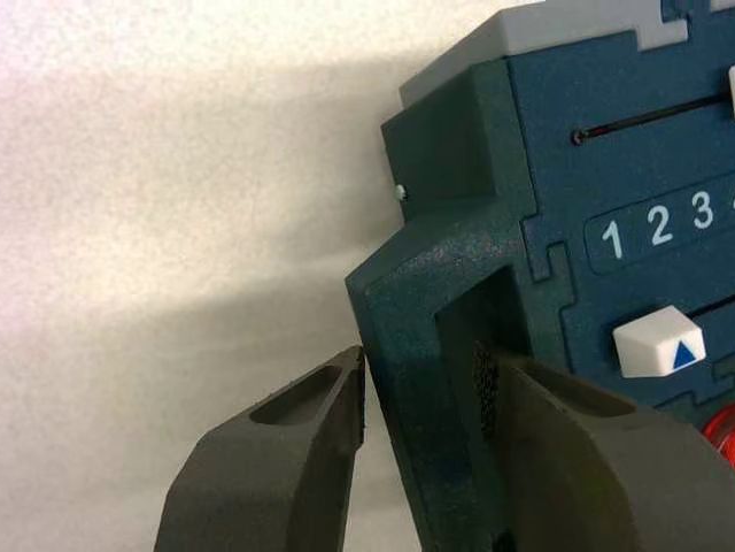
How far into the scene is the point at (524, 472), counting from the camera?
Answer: 4.2 in
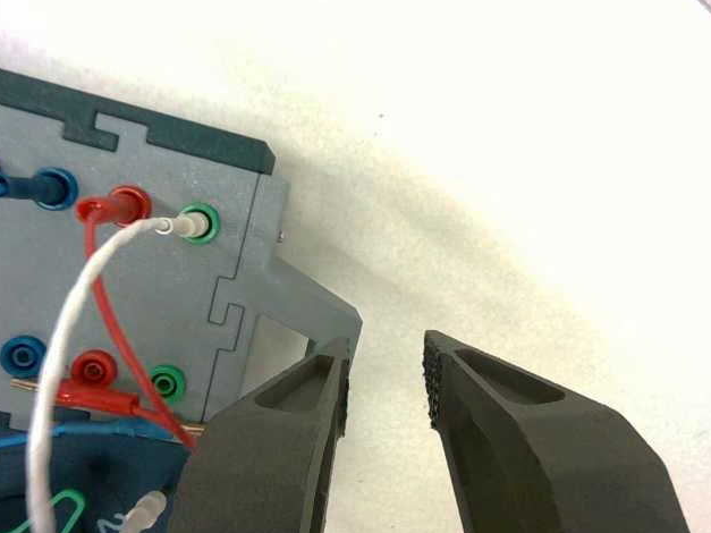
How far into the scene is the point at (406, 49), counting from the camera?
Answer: 9.4 in
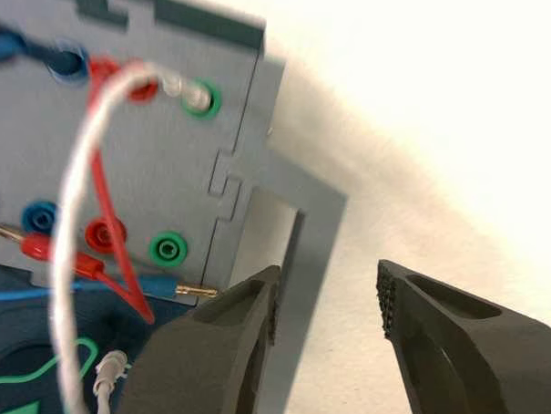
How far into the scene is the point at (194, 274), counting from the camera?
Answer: 6.0 in
